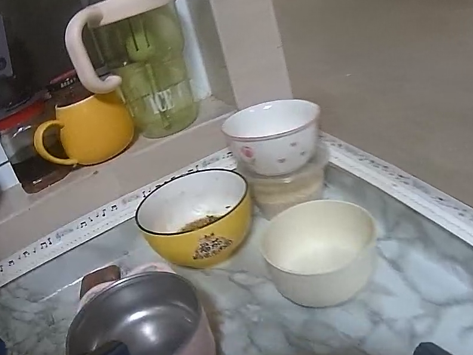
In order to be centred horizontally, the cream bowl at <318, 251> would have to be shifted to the left.
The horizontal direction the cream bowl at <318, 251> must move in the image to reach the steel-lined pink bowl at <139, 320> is left.
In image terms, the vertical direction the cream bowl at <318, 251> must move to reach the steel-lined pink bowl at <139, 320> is down.
